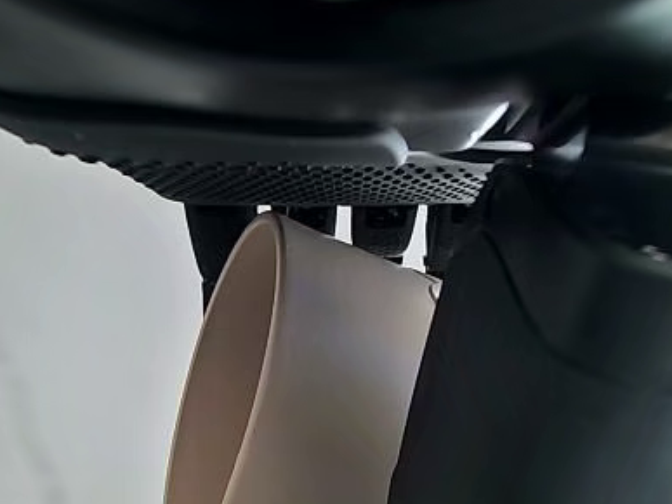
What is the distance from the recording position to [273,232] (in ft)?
0.36

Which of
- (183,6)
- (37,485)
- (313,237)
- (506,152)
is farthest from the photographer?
(37,485)

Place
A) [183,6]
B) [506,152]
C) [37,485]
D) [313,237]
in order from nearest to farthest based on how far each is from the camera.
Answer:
[183,6] → [506,152] → [313,237] → [37,485]

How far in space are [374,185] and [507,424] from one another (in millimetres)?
53

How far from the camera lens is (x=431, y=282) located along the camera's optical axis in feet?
0.38

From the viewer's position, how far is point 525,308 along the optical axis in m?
0.06

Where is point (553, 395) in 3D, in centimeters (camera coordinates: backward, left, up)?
(-5.7, -2.5, -1.6)

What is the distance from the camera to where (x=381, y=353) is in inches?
3.86

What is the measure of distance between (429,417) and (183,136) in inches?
1.94

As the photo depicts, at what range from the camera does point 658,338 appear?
52 millimetres

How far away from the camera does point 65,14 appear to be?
50 millimetres

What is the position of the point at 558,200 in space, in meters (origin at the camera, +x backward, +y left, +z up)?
(-0.056, -0.024, 0.005)

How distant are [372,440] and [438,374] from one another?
0.03 meters

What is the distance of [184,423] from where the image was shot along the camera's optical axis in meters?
0.15

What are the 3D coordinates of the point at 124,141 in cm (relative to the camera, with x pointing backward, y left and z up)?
(-6.6, 2.6, 1.3)

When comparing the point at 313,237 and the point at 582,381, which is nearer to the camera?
the point at 582,381

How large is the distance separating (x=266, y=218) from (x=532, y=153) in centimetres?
6.2

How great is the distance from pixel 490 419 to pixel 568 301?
0.02 m

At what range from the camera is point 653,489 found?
0.189 ft

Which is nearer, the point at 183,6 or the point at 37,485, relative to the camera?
the point at 183,6

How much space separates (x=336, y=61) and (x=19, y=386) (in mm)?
732

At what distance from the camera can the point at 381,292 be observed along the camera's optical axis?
0.342 ft
